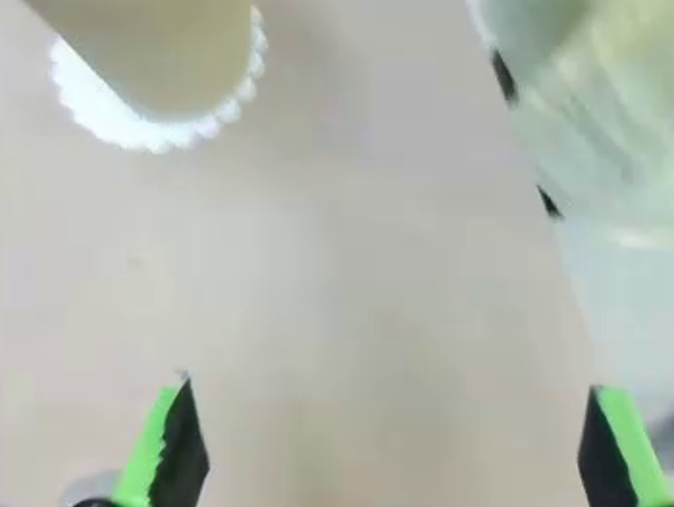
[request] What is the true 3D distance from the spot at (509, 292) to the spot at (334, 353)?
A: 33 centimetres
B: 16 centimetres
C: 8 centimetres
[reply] C
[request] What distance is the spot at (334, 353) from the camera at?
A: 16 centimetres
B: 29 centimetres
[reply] B
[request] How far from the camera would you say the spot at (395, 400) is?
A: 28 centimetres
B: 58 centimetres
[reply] A
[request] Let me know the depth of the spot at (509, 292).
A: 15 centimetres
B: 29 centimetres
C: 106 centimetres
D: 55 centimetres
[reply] B
